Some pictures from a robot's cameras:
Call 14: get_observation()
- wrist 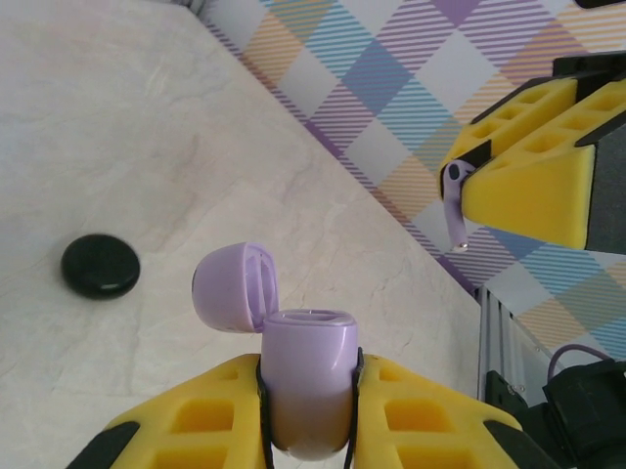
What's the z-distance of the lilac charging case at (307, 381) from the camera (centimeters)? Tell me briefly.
Somewhere near 7.1 centimetres.
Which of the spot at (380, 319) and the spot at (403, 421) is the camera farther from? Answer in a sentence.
I think the spot at (380, 319).
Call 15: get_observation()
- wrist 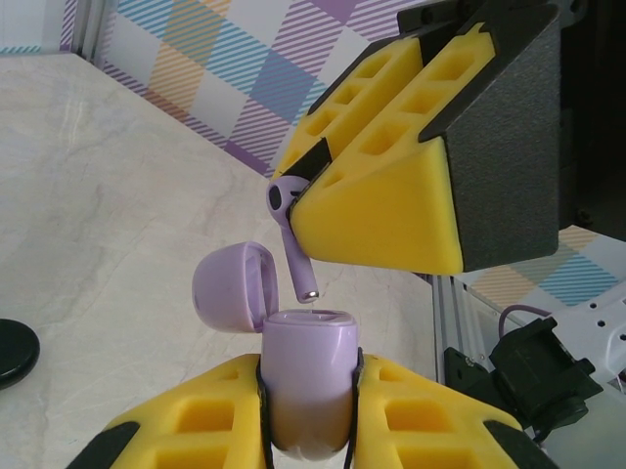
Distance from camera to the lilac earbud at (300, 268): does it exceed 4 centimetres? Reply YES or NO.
YES
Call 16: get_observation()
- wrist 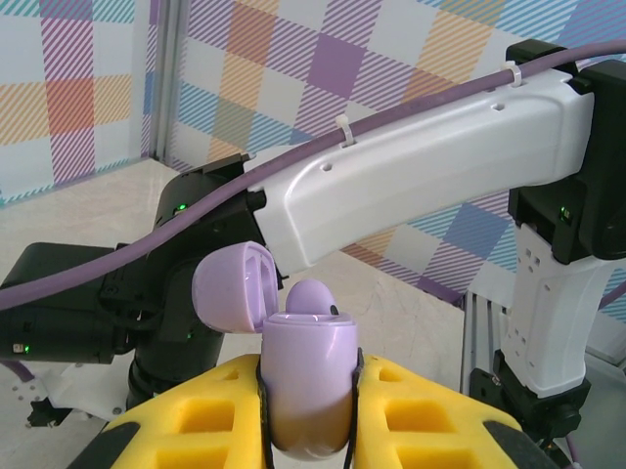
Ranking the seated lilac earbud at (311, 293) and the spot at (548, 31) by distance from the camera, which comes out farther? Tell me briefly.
Probably the spot at (548, 31).
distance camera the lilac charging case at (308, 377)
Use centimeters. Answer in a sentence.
The camera is 7.1 centimetres from the lilac charging case at (308, 377).
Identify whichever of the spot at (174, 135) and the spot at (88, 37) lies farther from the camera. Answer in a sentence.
The spot at (174, 135) is the farther one.
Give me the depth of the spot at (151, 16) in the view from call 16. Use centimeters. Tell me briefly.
71.1 centimetres from the camera.
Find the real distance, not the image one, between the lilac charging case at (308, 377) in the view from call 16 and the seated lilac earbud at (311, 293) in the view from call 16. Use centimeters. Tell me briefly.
Estimated: 2.4 centimetres.
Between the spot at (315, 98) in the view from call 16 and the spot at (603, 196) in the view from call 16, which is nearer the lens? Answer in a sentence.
The spot at (603, 196) in the view from call 16 is the nearer one.
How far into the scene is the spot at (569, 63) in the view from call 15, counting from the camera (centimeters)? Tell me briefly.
Depth: 9.4 centimetres.
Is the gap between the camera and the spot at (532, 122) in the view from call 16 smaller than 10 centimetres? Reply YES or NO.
NO
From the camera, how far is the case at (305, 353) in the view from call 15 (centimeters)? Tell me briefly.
7.2 centimetres.
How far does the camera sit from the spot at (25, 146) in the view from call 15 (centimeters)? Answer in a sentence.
The spot at (25, 146) in the view from call 15 sits about 41.5 centimetres away.
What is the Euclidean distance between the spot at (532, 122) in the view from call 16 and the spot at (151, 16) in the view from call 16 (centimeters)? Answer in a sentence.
It comes to 74.8 centimetres.
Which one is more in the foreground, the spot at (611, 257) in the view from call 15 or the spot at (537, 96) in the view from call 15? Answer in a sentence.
Pretty sure it's the spot at (537, 96) in the view from call 15.
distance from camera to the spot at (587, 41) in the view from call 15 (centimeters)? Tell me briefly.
Around 8.8 centimetres.
